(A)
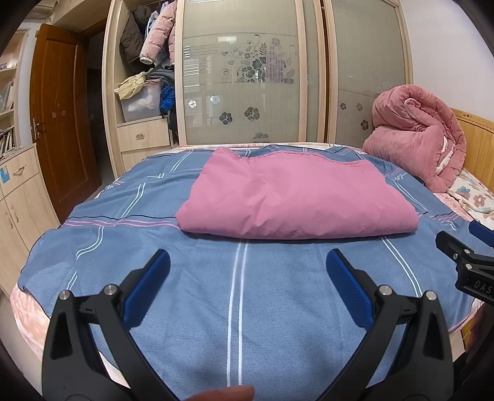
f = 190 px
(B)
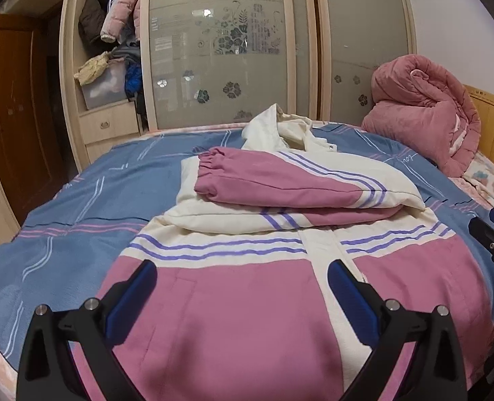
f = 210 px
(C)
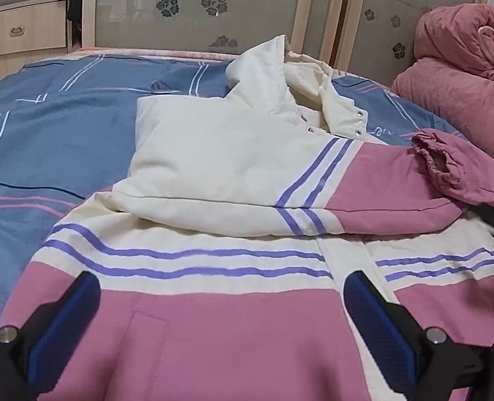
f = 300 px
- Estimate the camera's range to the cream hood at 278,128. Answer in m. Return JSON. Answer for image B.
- {"estimate_m": 0.593}
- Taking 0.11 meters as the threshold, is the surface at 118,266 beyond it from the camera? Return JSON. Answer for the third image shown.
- {"estimate": true}
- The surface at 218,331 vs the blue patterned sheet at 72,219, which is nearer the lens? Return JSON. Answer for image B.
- {"estimate": "surface at 218,331"}
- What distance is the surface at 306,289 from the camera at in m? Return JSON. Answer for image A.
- {"estimate_m": 0.232}
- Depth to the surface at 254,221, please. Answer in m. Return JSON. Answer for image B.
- {"estimate_m": 0.288}
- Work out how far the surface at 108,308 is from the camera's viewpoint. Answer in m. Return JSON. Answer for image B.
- {"estimate_m": 0.062}
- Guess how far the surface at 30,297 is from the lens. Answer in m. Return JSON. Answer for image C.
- {"estimate_m": 0.147}
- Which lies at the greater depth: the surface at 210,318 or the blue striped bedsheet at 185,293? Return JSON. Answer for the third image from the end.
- {"estimate": "blue striped bedsheet at 185,293"}
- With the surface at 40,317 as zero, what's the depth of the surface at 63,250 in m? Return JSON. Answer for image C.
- {"estimate_m": 0.113}
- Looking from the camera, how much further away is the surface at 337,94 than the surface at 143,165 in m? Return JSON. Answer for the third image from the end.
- {"estimate_m": 0.255}
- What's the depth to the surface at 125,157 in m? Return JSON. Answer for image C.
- {"estimate_m": 0.325}
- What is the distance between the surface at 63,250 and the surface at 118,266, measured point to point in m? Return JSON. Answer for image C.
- {"estimate_m": 0.043}
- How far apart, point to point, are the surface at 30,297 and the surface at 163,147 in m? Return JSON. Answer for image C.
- {"estimate_m": 0.185}
